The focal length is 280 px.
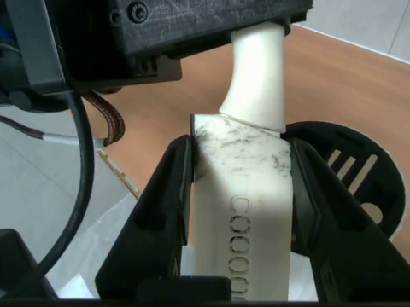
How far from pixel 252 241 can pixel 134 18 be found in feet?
0.348

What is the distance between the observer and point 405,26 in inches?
22.08

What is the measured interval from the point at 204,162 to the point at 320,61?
2.106 ft

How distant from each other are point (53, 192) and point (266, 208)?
3.992ft

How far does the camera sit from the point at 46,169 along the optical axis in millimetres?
1080

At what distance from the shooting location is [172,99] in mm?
660

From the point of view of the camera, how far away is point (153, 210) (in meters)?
0.089

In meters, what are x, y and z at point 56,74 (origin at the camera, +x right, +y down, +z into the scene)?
(-0.060, -0.032, 0.115)

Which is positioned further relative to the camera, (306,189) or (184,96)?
(184,96)

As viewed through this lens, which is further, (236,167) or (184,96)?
(184,96)

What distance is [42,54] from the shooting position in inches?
4.48

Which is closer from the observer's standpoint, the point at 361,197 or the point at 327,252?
the point at 327,252

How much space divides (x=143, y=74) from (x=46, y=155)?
3.518 feet

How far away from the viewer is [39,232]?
1189 mm

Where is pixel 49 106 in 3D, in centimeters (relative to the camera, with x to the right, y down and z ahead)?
(-9.4, -2.8, 17.4)

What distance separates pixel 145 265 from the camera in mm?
70

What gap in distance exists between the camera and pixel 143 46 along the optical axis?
0.396 ft
